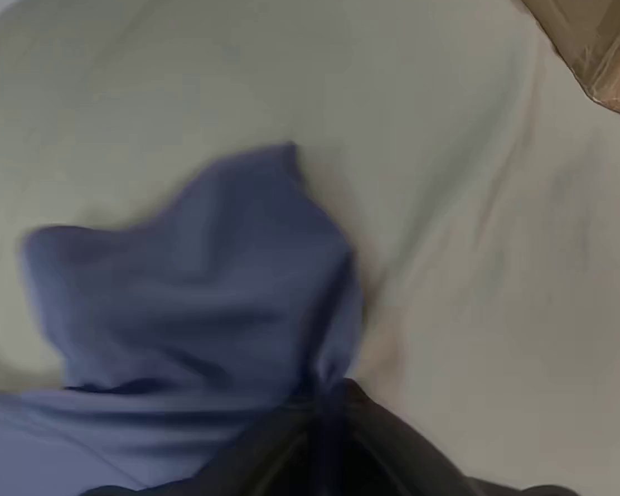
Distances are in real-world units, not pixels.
- How far apart, point to point, are the point at (374, 273) and the point at (119, 207)?
- ~0.129 meters
- What's the camera depth reading for the point at (374, 273)?
- ~0.125 meters
- How much distance lies between the point at (199, 288) and the point at (493, 26), point to point?
- ~0.273 meters
- How far is the point at (119, 207) from me, looking through this camera?
- ~0.144 meters
- Is the point at (199, 288) at less than 0.07 meters from the camera?
- No
- Not the pixel distance, the real one: how far is the point at (387, 97) from the point at (332, 28)?
- ~0.074 meters
- Estimate the camera's range to the point at (387, 97).
- ~0.154 meters
- Quick one: depth of the point at (216, 197)?
- ~0.130 meters
